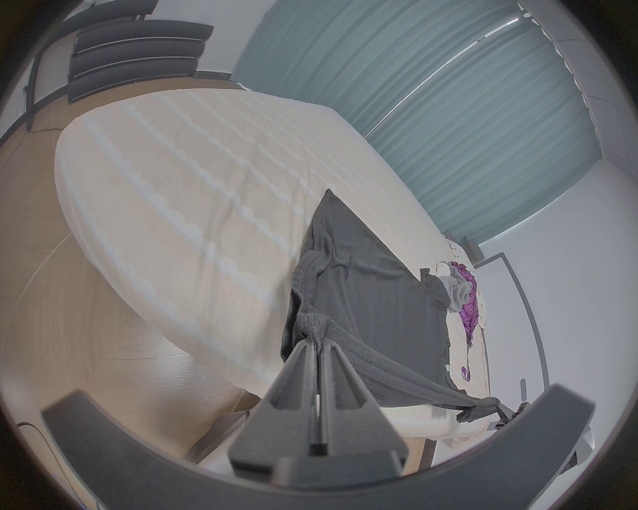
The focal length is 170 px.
- Give the depth of the point at [470, 195] relative to the camera.
A) 270.5 cm
B) 130.4 cm
C) 561.1 cm
- B
- Which sits closer to the camera, the point at [229, 215] or the point at [163, 291], in this frame?
A) the point at [163, 291]
B) the point at [229, 215]
- A
- Compute the depth of the point at [253, 251] in camera coordinates.
A) 20.7 cm
B) 41.0 cm
- A
- Please report the distance between the lens and the point at [225, 173].
A) 5.9 cm
B) 44.6 cm
C) 11.6 cm
D) 22.7 cm
- D
- distance from camera to the point at [199, 120]?
A) 23.6 cm
B) 13.0 cm
- A
- In this picture, how far from the camera is the point at [379, 117]?
A) 56.3 cm
B) 260.8 cm
C) 561.5 cm
D) 121.2 cm
- D
